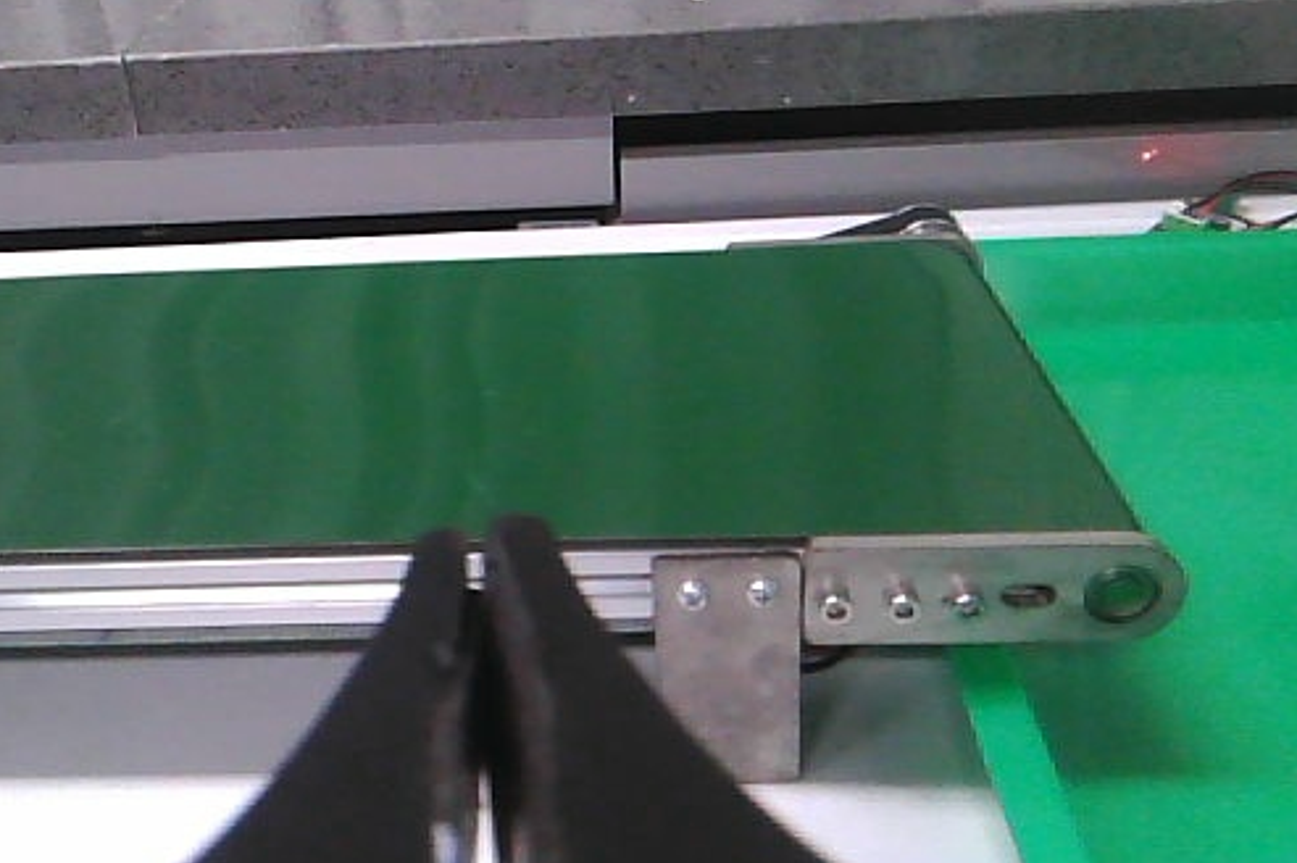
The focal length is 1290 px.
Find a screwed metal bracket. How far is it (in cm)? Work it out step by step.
Pixel: (727, 609)
Edge pixels: (659, 666), (801, 666)
Apparent span = 801 - 659 = 142 px
Physical span ≈ 3.3 cm
Depth = focal length · physical span / apparent span = 1290 · 3.3 / 142 = 30.0 cm
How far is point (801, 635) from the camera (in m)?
0.300
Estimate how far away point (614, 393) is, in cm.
35.5
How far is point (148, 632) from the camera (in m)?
0.317
